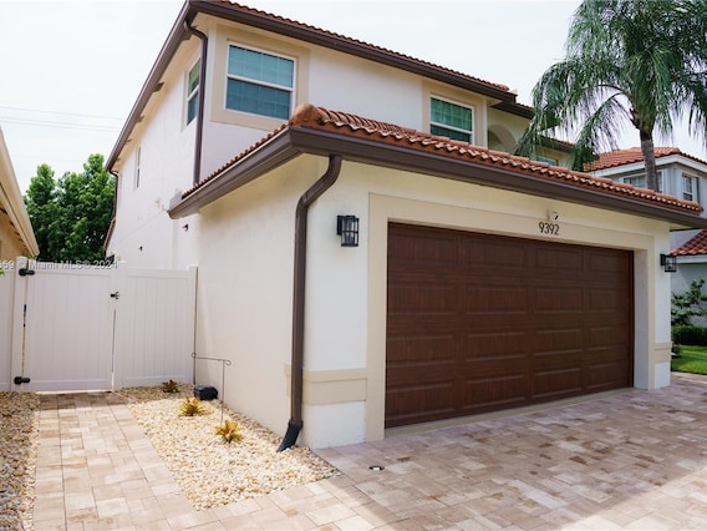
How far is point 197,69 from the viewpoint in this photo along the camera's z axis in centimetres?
965

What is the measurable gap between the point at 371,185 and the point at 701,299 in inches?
604

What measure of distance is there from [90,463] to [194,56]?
821cm

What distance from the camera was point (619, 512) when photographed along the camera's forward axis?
3.72m

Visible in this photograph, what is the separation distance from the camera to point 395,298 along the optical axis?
5.74m

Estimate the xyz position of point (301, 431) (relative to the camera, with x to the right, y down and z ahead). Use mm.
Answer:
(-564, 1817, 5078)

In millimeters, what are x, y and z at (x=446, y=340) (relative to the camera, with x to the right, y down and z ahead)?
(1227, 995, 6130)

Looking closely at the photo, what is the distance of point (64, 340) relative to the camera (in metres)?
7.67

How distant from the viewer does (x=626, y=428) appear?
6.05 metres

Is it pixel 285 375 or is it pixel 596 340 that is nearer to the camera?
pixel 285 375

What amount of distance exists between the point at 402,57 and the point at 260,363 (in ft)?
25.7

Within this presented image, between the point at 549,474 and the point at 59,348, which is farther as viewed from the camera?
the point at 59,348

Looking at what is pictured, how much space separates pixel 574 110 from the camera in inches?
475

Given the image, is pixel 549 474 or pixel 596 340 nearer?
pixel 549 474

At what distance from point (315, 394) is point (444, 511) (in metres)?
1.81

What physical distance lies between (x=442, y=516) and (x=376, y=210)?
10.5 ft

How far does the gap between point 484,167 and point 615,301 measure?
188 inches

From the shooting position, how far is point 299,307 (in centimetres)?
505

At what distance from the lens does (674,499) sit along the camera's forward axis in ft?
13.0

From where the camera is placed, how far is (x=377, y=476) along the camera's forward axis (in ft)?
14.2

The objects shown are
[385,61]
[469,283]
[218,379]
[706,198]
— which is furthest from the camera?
[706,198]

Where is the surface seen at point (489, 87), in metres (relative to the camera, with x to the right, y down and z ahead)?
(3.50, -4.55, 11.89)

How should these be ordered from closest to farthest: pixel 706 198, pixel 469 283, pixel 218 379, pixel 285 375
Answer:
pixel 285 375, pixel 469 283, pixel 218 379, pixel 706 198
